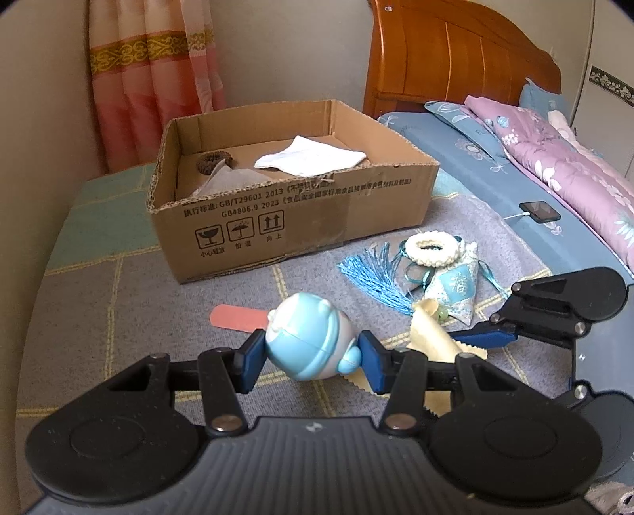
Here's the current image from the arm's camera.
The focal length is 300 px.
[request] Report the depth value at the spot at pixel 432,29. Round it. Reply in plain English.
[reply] The spot at pixel 432,29 lies at roughly 0.85 m from the camera.
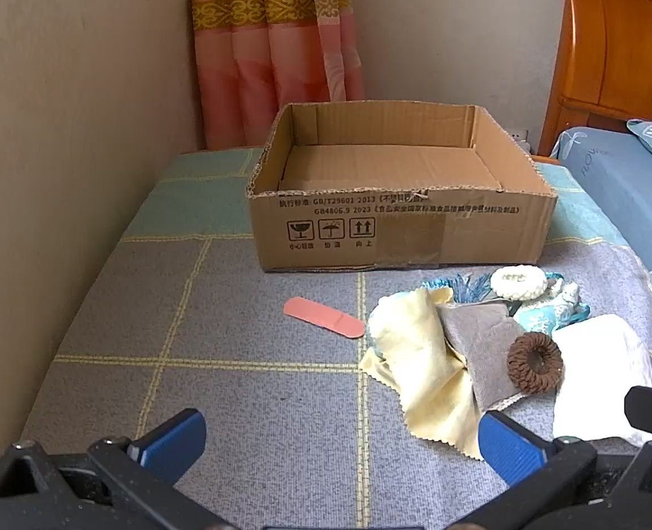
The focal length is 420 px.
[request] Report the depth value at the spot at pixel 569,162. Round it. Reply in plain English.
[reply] The spot at pixel 569,162 lies at roughly 0.97 m from the camera.
